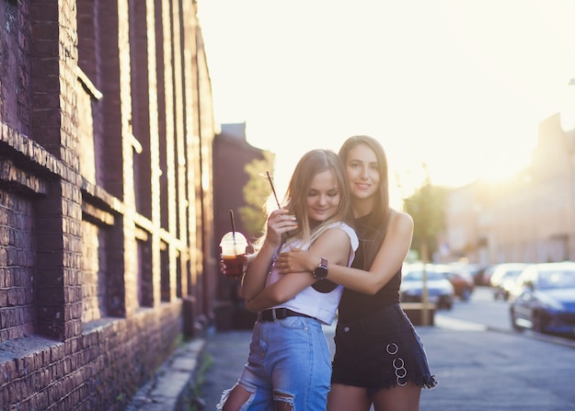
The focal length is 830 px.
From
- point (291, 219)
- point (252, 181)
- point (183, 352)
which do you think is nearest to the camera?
point (291, 219)

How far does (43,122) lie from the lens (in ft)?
13.7

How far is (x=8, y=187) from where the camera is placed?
3683 mm

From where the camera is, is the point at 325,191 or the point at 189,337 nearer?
the point at 325,191

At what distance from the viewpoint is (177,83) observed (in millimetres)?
13561

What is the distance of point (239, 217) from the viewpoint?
35.1m

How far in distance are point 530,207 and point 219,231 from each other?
101 feet

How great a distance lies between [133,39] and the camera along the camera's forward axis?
9062 millimetres

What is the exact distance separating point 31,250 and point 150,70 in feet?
17.9

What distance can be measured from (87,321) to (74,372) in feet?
4.52

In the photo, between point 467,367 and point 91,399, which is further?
point 467,367

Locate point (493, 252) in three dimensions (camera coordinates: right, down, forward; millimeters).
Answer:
(17521, 3989, 70197)

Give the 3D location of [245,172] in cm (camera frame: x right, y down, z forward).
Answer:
(-184, -144, 3584)

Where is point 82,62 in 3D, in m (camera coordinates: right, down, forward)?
(-1.61, -1.12, 6.46)

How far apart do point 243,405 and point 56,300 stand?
1.16 metres

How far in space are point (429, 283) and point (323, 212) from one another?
27439 millimetres

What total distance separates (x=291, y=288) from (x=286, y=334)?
198 millimetres

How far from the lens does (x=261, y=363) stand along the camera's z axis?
3.59 metres

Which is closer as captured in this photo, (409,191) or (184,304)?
(184,304)

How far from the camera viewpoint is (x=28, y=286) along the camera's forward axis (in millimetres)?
3999

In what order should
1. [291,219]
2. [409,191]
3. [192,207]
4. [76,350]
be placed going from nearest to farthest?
[291,219] < [76,350] < [192,207] < [409,191]

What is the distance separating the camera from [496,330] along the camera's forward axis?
18.8 metres

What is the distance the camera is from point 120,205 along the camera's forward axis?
648cm
